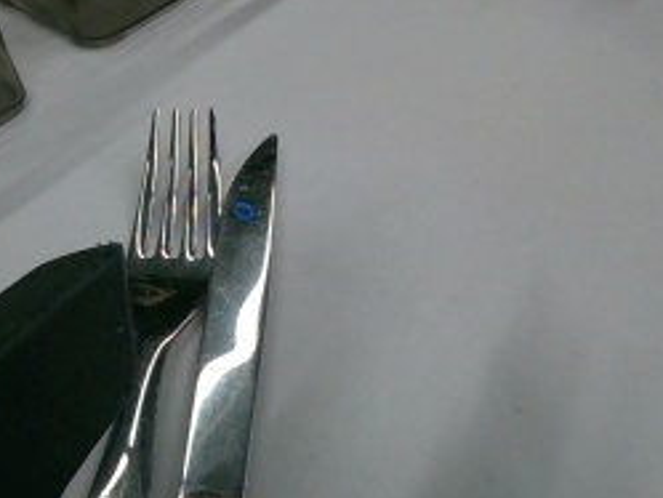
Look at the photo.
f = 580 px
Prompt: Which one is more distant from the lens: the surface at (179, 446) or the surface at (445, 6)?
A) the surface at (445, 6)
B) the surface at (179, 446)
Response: A

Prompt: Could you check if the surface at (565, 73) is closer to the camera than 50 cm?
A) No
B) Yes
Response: B

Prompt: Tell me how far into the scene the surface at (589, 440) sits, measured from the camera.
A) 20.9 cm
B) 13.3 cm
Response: B

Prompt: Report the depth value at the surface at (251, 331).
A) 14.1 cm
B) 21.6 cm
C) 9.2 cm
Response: A

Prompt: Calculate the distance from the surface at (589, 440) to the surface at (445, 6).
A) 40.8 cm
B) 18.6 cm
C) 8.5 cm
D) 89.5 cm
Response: B

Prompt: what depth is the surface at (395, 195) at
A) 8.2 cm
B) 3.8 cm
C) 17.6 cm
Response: C

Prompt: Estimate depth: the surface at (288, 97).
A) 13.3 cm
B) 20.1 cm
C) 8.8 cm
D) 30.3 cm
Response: B

